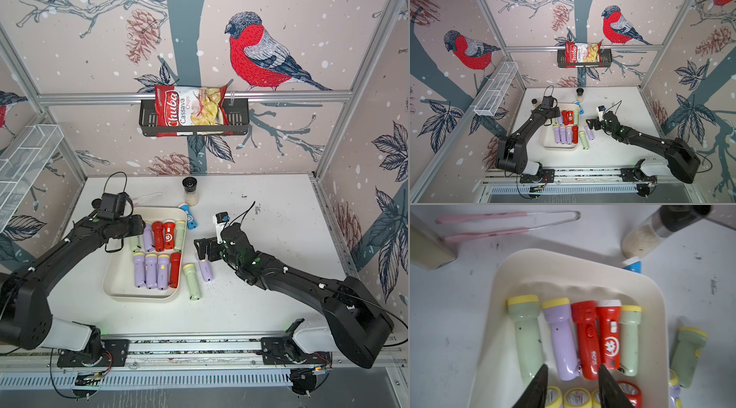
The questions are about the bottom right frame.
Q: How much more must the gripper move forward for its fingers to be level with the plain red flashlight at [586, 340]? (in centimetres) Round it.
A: Approx. 8 cm.
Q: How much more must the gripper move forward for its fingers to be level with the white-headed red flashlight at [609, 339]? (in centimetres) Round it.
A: Approx. 9 cm.
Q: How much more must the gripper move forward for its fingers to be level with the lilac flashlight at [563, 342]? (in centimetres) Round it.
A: Approx. 7 cm.
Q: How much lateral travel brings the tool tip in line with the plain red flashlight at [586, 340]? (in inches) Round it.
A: 1 in to the right to line up with the plain red flashlight at [586, 340].
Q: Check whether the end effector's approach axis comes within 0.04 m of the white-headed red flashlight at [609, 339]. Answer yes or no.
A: No.
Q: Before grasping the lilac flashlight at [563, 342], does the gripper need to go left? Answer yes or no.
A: Yes.
